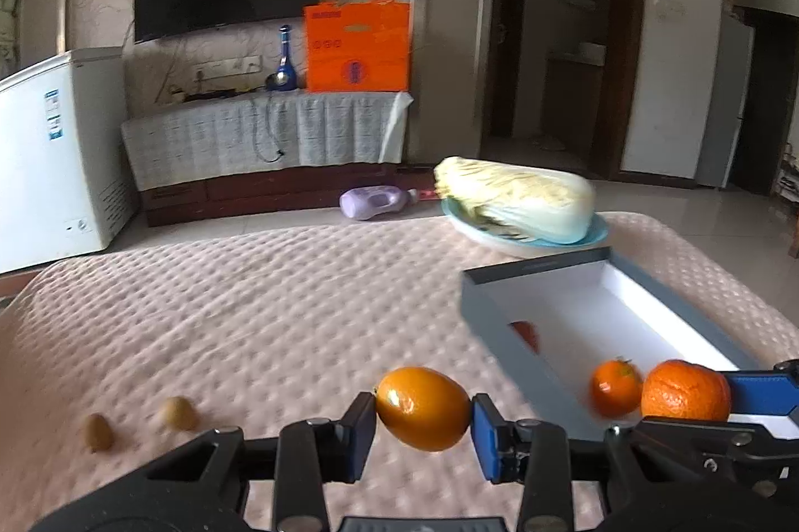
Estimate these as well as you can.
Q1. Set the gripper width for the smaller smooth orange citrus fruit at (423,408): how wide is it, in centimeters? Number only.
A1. 3.6

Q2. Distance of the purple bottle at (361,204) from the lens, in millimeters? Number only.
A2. 1605

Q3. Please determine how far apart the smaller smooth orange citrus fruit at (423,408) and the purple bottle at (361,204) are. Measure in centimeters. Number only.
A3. 154.7

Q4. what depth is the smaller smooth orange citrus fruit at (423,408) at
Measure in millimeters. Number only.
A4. 142

